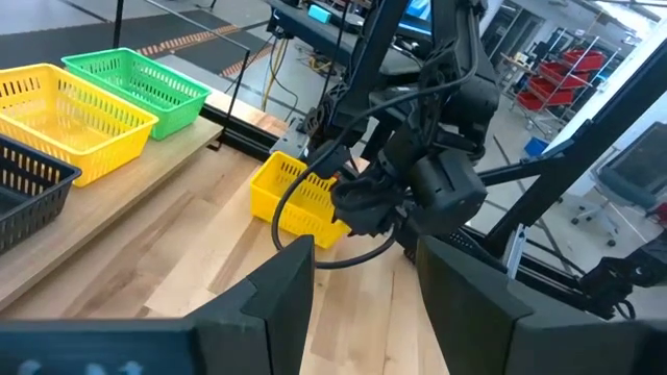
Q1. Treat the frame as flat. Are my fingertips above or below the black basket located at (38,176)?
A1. below

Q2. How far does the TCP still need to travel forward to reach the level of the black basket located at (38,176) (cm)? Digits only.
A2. 20.1

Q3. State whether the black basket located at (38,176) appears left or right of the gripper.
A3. left

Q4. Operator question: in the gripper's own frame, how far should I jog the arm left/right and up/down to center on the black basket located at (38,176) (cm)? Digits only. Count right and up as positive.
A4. [-29.1, -3.9]

